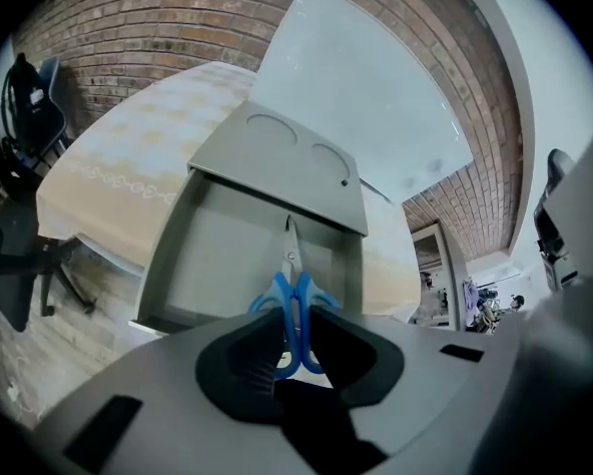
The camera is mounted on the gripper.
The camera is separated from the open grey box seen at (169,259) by 4.8 inches.
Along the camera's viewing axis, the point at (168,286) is 4.7 inches out.
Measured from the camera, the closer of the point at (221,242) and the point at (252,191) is the point at (221,242).
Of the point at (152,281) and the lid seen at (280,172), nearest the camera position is the point at (152,281).
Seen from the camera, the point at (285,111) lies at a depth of 9.0 inches.
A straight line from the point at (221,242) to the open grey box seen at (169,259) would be 2.3 inches long.
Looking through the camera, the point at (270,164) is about 7.0 inches away.
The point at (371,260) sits 11.2 inches from the camera.
